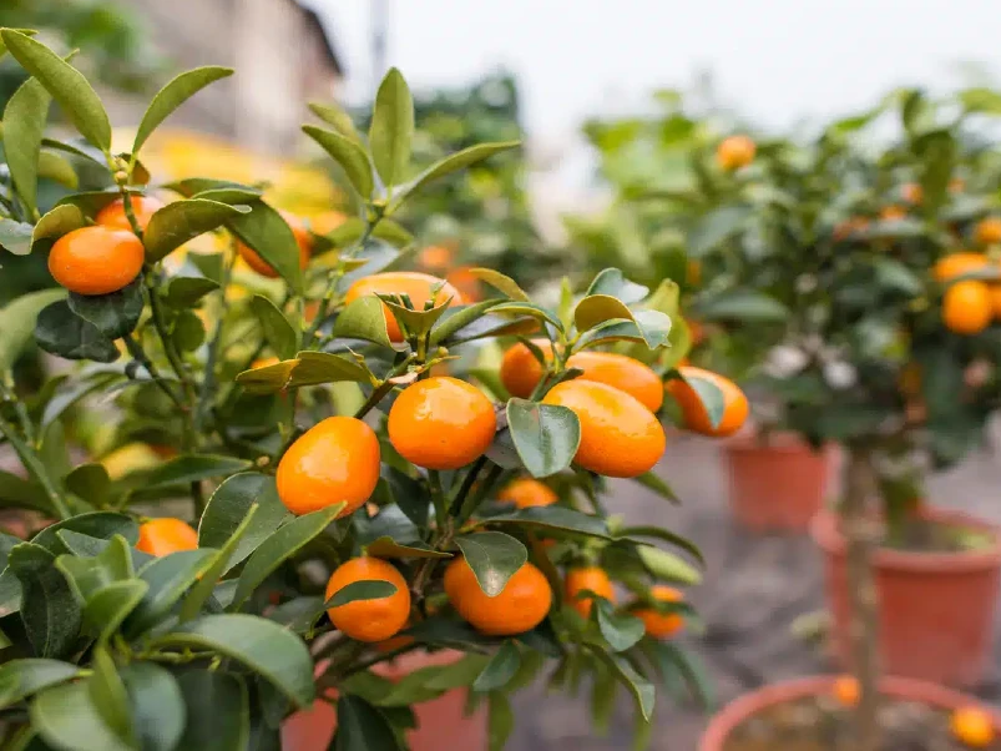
Query: Report the depth value at the point at (25, 164). (in centimetres) Just the number.
Result: 45.9
Query: Guess how far the green leaf at (253, 650) is from the lens. (in centimetres) Just the number.
Result: 37.9
Query: camera to the point at (345, 484) distance pls
(in centimetres) Just the number.
Result: 42.8
